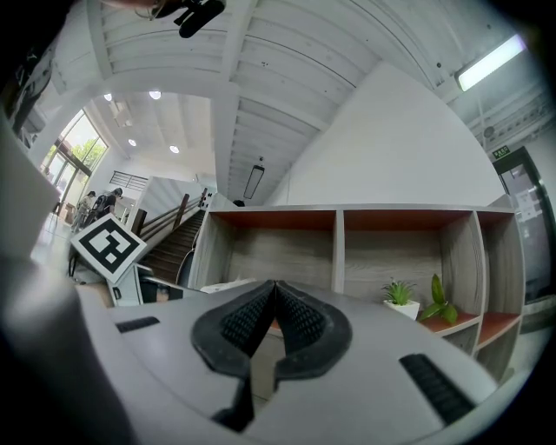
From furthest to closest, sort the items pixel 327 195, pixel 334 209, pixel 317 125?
1. pixel 317 125
2. pixel 327 195
3. pixel 334 209

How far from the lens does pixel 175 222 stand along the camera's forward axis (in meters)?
3.444

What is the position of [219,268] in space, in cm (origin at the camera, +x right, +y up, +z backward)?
(-17.0, -14.6, -34.2)

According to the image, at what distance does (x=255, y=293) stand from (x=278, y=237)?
0.932ft

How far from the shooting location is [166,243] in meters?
2.845

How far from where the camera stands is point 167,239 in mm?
2973

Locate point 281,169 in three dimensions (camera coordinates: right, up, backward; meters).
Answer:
(0.058, 0.915, -2.356)

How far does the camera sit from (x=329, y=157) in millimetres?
1181

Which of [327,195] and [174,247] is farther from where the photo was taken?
[174,247]

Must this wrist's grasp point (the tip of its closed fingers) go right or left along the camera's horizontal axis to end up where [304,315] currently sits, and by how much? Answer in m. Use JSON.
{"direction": "right", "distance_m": 0.023}

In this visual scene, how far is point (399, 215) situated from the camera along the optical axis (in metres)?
0.188

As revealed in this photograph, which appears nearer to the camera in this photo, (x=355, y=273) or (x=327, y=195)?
(x=355, y=273)

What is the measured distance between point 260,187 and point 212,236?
2773 mm

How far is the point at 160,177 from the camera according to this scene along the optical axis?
2.318 m

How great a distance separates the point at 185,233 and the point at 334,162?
432.6 centimetres

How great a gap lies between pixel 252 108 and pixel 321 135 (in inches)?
36.87

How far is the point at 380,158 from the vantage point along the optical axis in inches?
25.31

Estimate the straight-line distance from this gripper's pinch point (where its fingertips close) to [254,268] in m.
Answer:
0.273

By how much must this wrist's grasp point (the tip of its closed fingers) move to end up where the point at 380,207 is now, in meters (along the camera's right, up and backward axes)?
(0.176, 0.071, -0.078)

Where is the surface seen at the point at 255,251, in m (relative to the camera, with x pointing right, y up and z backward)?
(-0.067, -0.099, -0.374)

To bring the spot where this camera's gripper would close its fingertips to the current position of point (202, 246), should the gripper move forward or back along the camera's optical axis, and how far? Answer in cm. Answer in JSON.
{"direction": "forward", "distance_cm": 18.6}

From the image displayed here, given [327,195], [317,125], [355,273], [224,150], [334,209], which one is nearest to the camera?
[334,209]

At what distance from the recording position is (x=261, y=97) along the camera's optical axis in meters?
1.075

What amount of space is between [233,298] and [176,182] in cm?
436.0

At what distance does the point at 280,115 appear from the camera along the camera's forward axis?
4.598 feet

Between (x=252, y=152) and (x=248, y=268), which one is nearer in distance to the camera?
(x=248, y=268)

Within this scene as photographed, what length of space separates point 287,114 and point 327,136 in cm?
57.8
